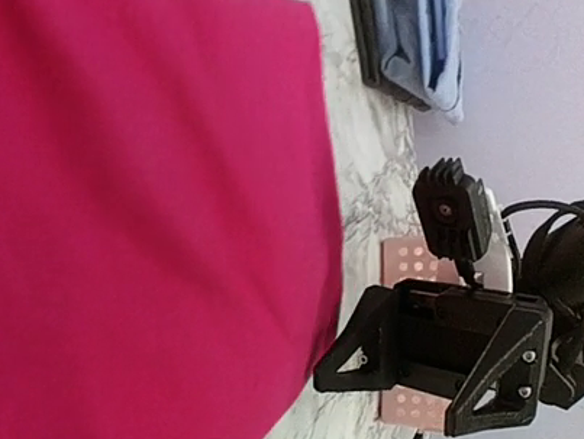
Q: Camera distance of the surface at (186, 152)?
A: 17.8 cm.
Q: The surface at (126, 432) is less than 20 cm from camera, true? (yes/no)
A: Yes.
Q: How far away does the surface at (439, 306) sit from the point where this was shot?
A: 27.6 cm.
